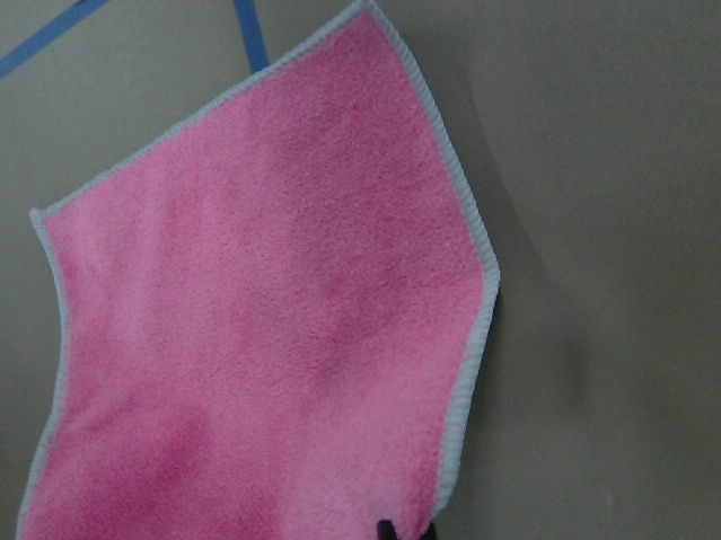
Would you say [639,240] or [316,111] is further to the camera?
[316,111]

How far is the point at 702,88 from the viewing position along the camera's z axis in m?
0.167

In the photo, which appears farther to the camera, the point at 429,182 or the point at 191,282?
the point at 191,282

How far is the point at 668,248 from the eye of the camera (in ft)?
0.576

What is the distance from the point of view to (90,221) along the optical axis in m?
0.290

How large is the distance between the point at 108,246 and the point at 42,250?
2.42 inches

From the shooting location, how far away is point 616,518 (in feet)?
0.627

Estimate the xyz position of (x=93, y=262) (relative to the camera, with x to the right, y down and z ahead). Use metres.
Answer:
(-0.151, -0.004, 0.293)

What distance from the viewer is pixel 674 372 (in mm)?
179

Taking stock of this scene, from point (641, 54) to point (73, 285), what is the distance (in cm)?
30.3

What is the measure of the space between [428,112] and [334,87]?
4.2 centimetres

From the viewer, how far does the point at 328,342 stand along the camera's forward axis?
23.0 cm

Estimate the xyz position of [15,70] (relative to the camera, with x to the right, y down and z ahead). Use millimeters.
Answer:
(-205, -119, 308)

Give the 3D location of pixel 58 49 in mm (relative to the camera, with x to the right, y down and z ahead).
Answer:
(-169, -124, 290)

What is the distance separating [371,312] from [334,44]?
113 mm

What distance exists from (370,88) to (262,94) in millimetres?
53

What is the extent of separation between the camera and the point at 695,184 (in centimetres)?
17.0

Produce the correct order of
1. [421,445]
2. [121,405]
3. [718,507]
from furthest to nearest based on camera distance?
[121,405], [718,507], [421,445]

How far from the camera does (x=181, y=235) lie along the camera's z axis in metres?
0.263

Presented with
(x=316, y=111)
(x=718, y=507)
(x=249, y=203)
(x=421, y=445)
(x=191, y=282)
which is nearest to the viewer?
(x=421, y=445)

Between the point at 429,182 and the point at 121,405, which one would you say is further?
the point at 121,405

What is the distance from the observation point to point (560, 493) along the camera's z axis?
19.8 cm

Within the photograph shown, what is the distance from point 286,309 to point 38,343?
19.2 centimetres
